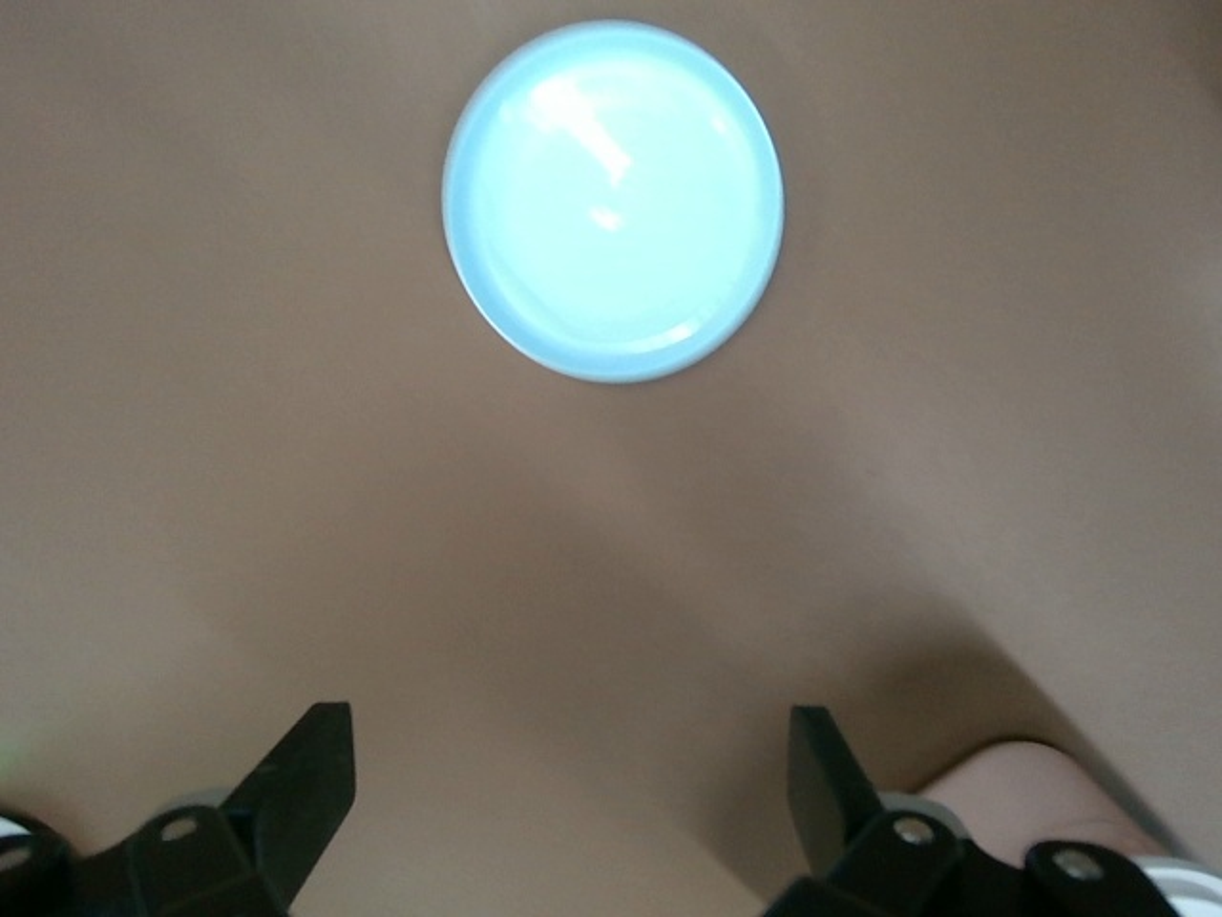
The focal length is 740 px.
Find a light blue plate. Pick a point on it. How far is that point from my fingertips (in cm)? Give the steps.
Where the fingertips would meet: pixel (570, 746), depth ~ 16.4 cm
Light blue plate: pixel (613, 199), depth ~ 41.5 cm
Ahead = object depth - fingertip depth = 41.5 - 16.4 = 25.1 cm
Right of the fingertips ~ 0.8 cm
Down from the fingertips ~ -21.2 cm
Straight-line distance = sqrt(ahead**2 + right**2 + down**2) = sqrt(25.1**2 + 0.8**2 + (-21.2)**2) = 32.9 cm
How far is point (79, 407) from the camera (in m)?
0.47
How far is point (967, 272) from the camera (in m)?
0.42
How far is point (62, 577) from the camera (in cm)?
50.6
